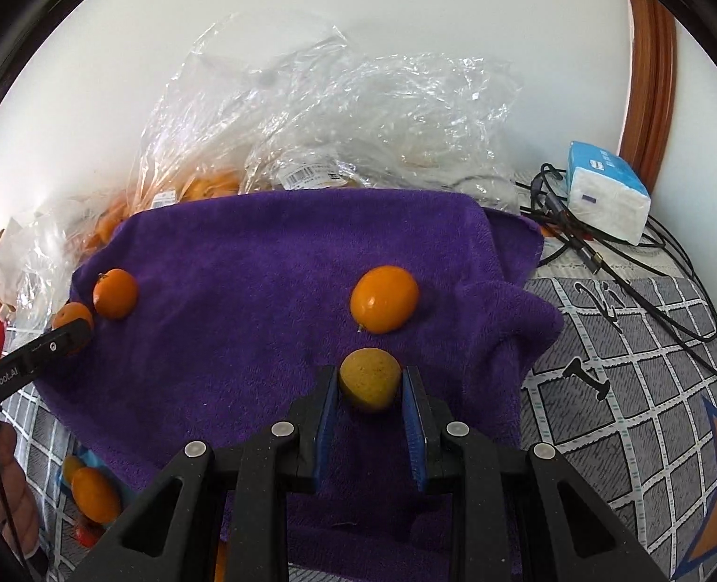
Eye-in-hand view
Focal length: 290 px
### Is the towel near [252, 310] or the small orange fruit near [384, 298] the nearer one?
the small orange fruit

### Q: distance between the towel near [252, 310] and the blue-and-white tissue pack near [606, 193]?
0.310 m

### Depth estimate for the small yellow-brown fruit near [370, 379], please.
0.107 m

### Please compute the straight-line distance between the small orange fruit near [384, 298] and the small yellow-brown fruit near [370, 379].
0.042 m

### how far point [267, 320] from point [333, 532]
0.117 m

